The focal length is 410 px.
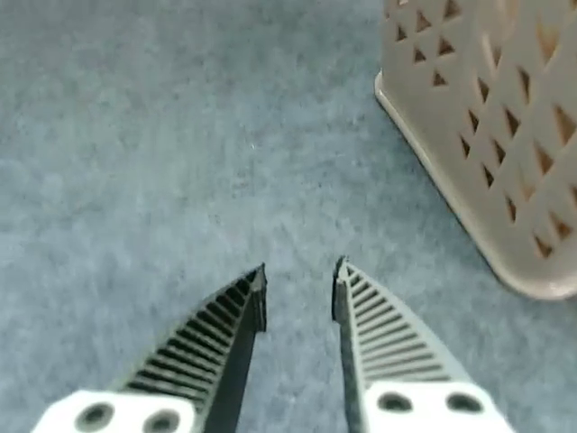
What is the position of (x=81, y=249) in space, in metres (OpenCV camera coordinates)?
(-0.107, 0.017, 0.213)

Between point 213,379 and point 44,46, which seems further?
point 44,46

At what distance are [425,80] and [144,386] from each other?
0.16 metres

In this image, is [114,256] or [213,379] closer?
[213,379]

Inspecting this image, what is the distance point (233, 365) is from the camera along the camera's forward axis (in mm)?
99

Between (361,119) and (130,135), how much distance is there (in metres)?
0.14

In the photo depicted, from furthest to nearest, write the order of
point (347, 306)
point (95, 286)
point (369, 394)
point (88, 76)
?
point (88, 76) → point (95, 286) → point (347, 306) → point (369, 394)

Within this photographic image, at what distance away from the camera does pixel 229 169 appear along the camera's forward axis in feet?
0.72

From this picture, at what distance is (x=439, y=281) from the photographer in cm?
17.0

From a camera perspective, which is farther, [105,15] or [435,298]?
[105,15]

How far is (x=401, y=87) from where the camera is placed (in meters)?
0.20

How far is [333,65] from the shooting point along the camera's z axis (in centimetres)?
24.0

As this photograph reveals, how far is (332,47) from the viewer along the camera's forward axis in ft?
0.81

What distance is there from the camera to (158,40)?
28.3 centimetres

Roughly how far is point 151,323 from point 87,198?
3.45 inches

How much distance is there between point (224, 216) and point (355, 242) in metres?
0.07

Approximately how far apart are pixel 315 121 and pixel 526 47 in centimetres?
12.0

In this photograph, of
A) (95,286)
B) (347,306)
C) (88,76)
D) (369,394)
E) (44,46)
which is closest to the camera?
(369,394)

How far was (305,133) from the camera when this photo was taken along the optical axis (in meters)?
0.22

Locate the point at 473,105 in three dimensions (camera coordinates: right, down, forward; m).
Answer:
(0.068, -0.041, 0.150)

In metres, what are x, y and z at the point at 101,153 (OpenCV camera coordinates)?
(-0.111, -0.037, 0.243)

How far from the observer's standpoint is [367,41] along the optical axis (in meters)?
0.24

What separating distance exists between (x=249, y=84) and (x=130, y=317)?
14.7 centimetres
